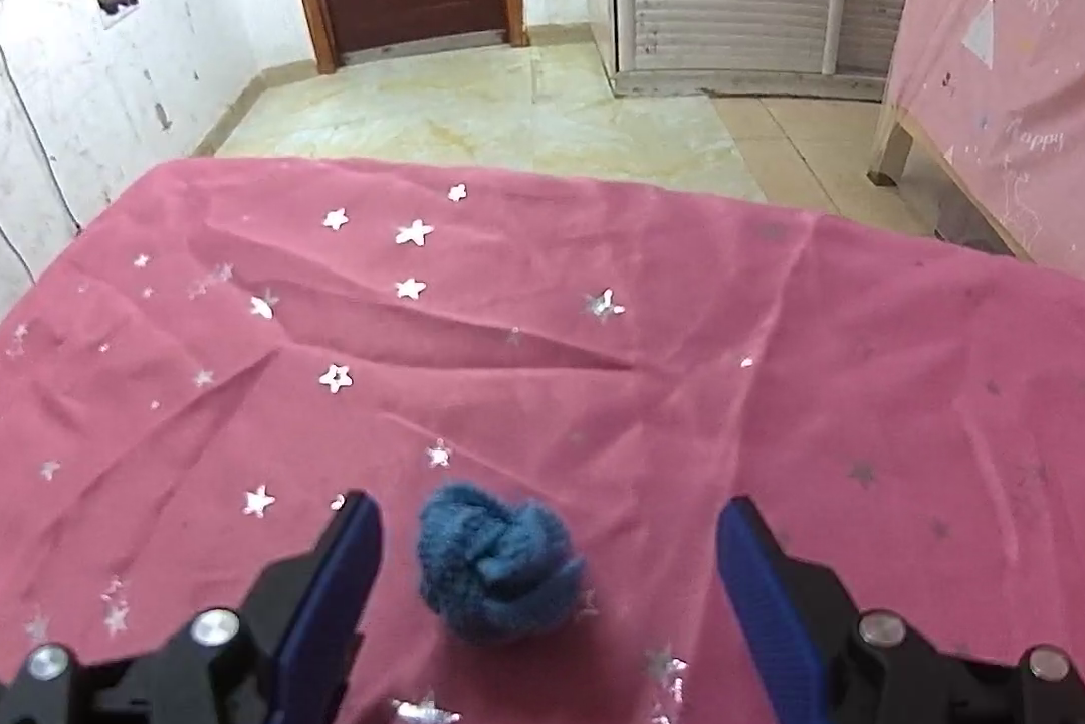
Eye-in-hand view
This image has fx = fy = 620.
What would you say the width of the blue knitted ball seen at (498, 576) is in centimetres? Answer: approx. 3.2 cm
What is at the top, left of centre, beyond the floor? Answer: It is a dark brown door with a wooden frame.
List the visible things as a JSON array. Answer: ["blue bundled cloth", "pink star-patterned cloth", "gripper fingers", "door", "tiled floor", "white wall", "white slatted panel", "cable"]
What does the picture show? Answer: A gripper is open around a bundled blue fabric item on a pink cloth with silver stars, with a room's floor and door behind.
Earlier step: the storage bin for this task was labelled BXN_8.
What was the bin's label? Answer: BXN_8
